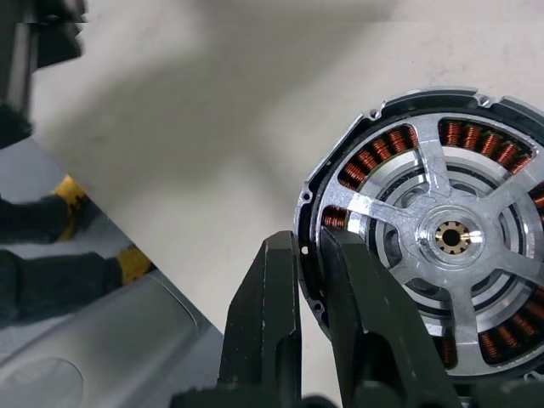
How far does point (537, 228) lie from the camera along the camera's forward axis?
9.0 centimetres

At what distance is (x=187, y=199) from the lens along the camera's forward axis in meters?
0.163

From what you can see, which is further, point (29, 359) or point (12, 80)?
point (29, 359)

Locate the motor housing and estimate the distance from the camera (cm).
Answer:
(379, 157), 10.0 cm

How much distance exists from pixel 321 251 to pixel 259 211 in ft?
0.201

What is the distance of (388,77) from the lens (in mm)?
140

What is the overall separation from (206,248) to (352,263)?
9.7 cm

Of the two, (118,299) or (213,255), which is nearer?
(213,255)

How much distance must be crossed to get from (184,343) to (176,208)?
0.601 feet

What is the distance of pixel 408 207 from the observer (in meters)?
0.096

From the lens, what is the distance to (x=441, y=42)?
13.8cm

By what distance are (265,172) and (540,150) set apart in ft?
0.325

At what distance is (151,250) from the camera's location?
0.537 feet

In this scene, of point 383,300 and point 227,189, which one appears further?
point 227,189

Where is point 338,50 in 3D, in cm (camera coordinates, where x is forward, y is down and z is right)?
(14.6, -7.0, 3.1)

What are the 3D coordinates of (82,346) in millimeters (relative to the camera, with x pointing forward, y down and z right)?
(242, 103, -138)

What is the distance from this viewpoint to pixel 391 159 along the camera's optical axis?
3.90 inches

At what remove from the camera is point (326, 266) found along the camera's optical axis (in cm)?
9.1
